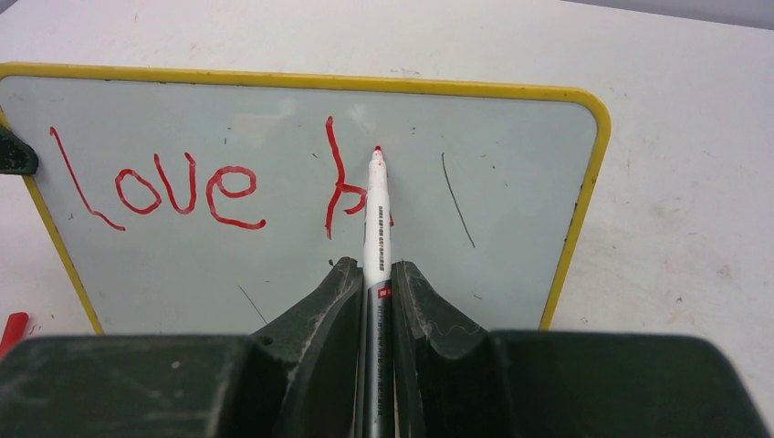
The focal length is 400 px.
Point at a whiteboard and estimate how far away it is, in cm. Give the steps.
Location: (194, 264)
Edges: (33, 197), (581, 219)
Span in pixels = sqrt((581 - 33)^2 + (219 - 197)^2) = 548 px
Actual span: about 29.6 cm
Depth = focal length * actual span / span in pixels = 400 * 29.6 / 548 = 21.6 cm
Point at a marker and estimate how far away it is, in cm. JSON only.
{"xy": [374, 414], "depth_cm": 9.5}
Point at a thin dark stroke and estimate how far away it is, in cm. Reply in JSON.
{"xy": [442, 152], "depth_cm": 18.6}
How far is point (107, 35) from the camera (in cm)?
53.2
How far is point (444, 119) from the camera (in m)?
0.18
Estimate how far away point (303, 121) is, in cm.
18.6
